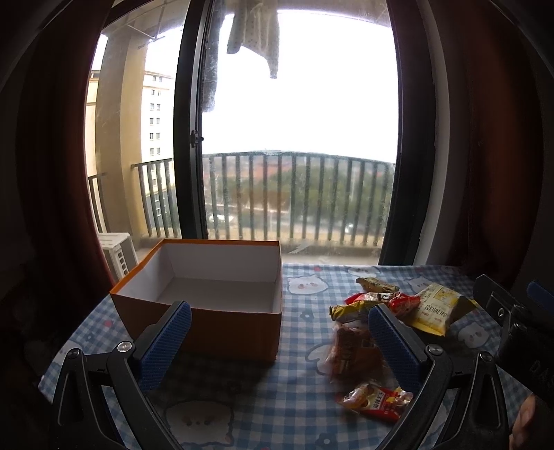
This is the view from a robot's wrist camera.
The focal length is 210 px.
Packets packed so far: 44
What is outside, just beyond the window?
It is a balcony with a railing.
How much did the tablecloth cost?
Can't tell from the photo.
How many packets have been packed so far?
44 packets.
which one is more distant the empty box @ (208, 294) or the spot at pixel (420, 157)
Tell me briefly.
The spot at pixel (420, 157).
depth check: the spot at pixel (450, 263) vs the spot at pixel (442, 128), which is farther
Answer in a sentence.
The spot at pixel (450, 263) is the more distant one.
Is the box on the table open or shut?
The box is open at the top.
